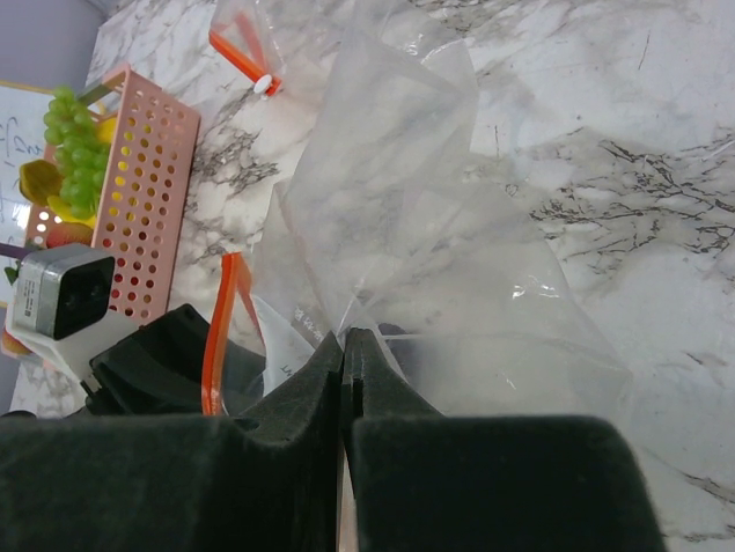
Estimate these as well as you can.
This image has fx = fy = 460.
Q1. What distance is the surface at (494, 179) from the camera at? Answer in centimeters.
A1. about 26.7 cm

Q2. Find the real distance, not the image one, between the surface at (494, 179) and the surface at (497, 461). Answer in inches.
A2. about 10.0 in

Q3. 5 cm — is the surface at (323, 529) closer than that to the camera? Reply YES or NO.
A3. NO

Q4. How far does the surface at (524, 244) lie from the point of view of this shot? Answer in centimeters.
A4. about 24.5 cm

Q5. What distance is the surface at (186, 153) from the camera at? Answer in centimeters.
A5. about 48.2 cm

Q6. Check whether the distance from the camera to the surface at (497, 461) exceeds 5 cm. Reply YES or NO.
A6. NO

